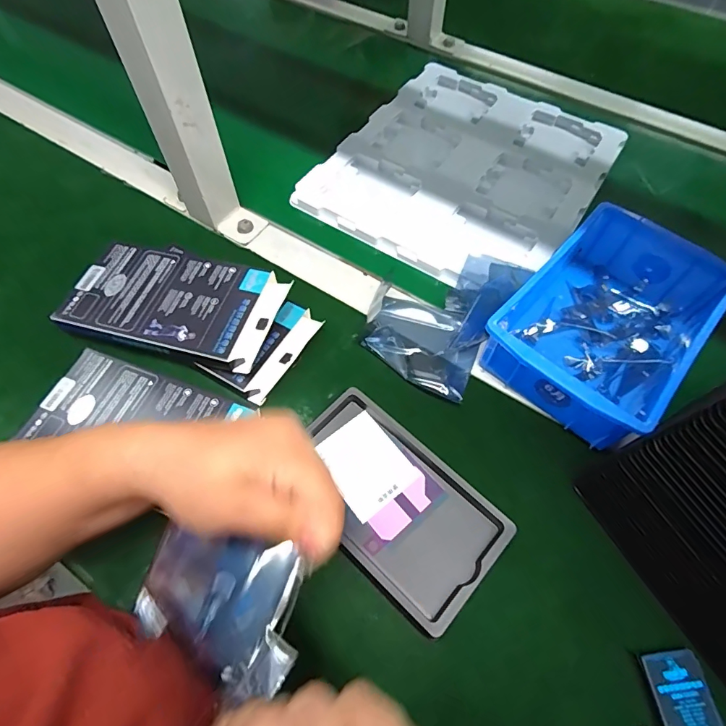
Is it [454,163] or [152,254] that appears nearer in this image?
[152,254]

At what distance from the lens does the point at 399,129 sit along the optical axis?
0.545m

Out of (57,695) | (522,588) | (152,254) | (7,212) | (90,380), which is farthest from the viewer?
(7,212)

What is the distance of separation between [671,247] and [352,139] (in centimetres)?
36.0

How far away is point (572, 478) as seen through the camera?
34.0 centimetres

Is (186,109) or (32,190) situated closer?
(186,109)

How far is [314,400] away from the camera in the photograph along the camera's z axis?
37.1 cm

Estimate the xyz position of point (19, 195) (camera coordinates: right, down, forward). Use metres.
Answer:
(-0.380, -0.185, 0.485)

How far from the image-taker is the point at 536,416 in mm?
368

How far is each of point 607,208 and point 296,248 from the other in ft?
0.986

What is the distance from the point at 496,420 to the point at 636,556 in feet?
0.444

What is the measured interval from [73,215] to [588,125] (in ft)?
2.018

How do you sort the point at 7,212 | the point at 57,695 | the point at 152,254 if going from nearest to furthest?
the point at 57,695
the point at 152,254
the point at 7,212

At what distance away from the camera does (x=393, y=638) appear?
28.7 centimetres

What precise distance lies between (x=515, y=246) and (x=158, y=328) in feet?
1.156

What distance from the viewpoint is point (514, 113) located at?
560 mm

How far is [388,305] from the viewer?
417mm

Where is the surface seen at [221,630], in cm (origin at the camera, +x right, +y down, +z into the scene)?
(-7.3, 13.8, 22.6)

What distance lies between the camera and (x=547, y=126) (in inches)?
21.98

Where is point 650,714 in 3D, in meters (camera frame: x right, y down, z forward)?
(0.174, 0.213, 0.266)

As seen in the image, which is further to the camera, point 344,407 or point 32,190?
point 32,190

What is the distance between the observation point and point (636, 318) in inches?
16.02

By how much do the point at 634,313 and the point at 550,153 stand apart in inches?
9.51
